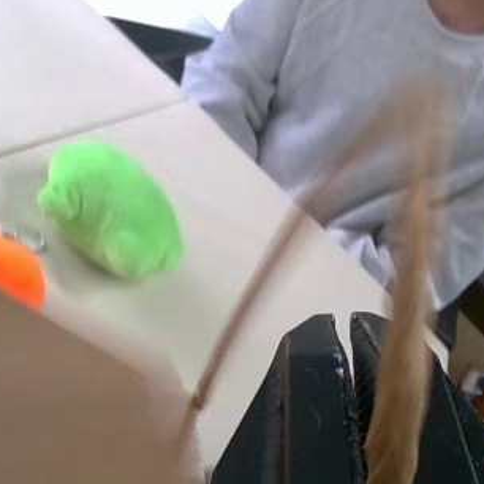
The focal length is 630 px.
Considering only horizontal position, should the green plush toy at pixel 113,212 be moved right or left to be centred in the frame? Right.
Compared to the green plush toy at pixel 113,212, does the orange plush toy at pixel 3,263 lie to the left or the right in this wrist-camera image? Left.
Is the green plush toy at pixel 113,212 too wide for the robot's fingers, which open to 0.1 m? No.
